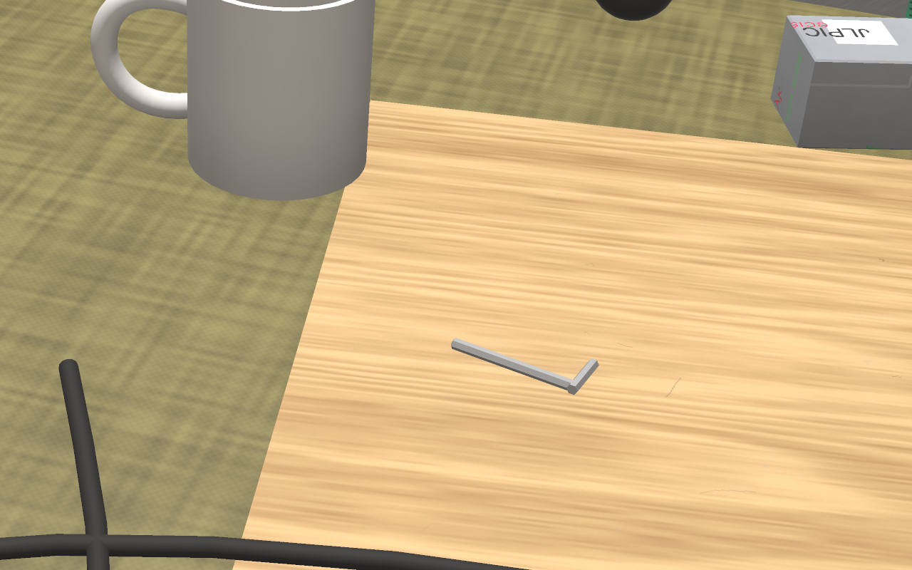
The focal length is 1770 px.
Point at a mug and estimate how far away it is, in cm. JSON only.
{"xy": [261, 90], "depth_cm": 64.1}
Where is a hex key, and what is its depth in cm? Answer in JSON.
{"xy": [527, 368], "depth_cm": 58.1}
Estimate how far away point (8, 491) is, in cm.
51.6
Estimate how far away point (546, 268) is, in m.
0.640
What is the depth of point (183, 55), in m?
0.765
